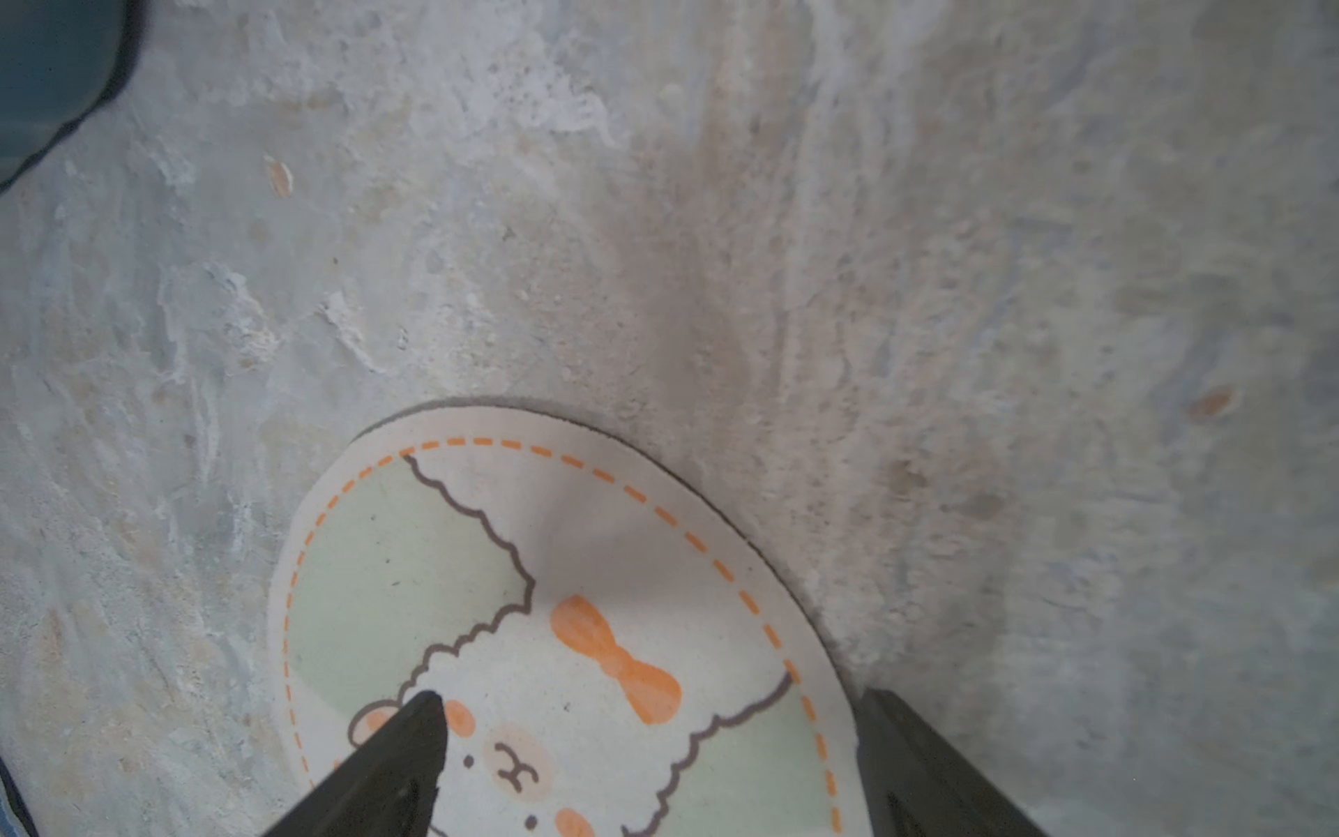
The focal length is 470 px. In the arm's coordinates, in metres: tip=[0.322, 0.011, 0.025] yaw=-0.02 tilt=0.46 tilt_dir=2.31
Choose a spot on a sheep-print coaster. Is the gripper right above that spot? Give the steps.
Sheep-print coaster: at (504, 568)
Where the gripper would land: (676, 660)
Offset right in the picture ~ -0.046 m
Offset up in the picture ~ 0.016 m
Picture right, in the arm's axes = (cos(yaw), sin(yaw)) = (cos(-0.02), sin(-0.02)) = (1.000, -0.020)
Picture up, in the arm's axes = (-sin(yaw), cos(yaw)) = (0.020, 1.000)
Move = offset right * picture right + offset up * picture up = -0.046 * (1.000, -0.020) + 0.016 * (0.020, 1.000) = (-0.046, 0.017) m
Target = tip + move = (0.322, 0.011) + (-0.046, 0.017) = (0.276, 0.028) m
Length of the move = sqrt((-0.046)**2 + 0.017**2) = 0.049 m
Lined up (within 0.02 m)? 0.049 >= 0.02, so no
